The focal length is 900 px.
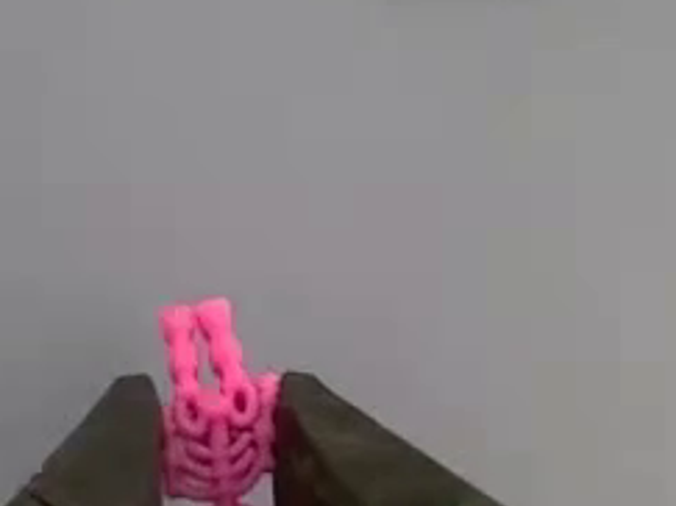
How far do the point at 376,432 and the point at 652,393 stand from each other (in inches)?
3.72

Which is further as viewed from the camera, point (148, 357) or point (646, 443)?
point (646, 443)

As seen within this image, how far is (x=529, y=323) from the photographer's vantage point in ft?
0.543

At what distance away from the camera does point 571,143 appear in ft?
0.572

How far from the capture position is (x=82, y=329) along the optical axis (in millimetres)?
134

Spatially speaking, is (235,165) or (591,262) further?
(591,262)

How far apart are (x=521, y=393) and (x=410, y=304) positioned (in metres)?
0.025

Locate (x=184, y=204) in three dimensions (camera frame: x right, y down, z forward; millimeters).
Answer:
(-24, -8, 144)

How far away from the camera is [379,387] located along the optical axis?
153mm

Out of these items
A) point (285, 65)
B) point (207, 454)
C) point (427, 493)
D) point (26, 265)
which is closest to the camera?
point (427, 493)

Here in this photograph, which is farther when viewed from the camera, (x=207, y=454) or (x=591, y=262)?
(x=591, y=262)

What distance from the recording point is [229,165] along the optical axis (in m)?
0.148

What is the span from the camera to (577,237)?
0.564 feet

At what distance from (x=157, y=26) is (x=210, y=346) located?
6.4 centimetres

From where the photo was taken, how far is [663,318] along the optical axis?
17.6cm

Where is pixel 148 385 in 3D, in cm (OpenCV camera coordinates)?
(-2.1, 1.5, 10.2)

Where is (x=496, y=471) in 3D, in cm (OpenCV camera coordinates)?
(2.5, 3.6, 15.9)

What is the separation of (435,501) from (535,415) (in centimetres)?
9.0

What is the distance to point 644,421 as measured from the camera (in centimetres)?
17.2

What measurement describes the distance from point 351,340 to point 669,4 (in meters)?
0.090

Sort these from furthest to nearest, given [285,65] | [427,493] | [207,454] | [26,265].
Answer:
[285,65] → [26,265] → [207,454] → [427,493]

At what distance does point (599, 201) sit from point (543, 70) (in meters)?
0.025

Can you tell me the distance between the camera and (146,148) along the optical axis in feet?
0.467
